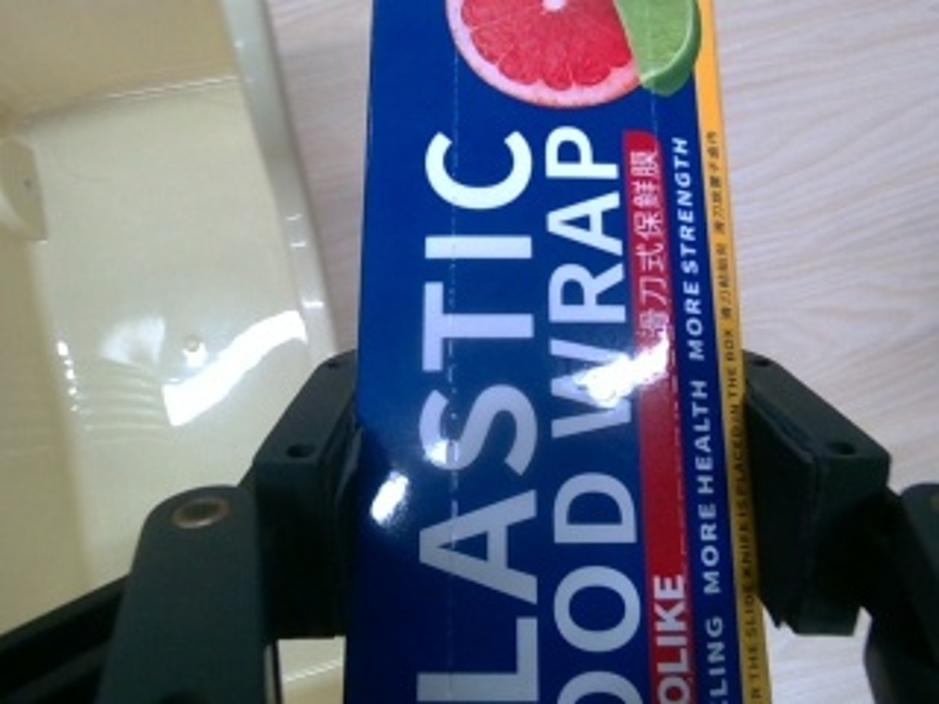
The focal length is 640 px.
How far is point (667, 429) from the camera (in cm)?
8.3
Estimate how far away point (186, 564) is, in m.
0.060
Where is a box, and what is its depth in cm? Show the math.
Position in the image: (535, 221)
Edges: (359, 352), (743, 352)
Apparent span = 743 - 359 = 384 px
Real span ≈ 5.1 cm
Depth = focal length * real span / apparent span = 640 * 5.1 / 384 = 8.5 cm
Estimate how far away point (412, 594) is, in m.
0.079
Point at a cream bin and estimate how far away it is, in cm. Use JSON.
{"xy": [156, 294], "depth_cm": 33.8}
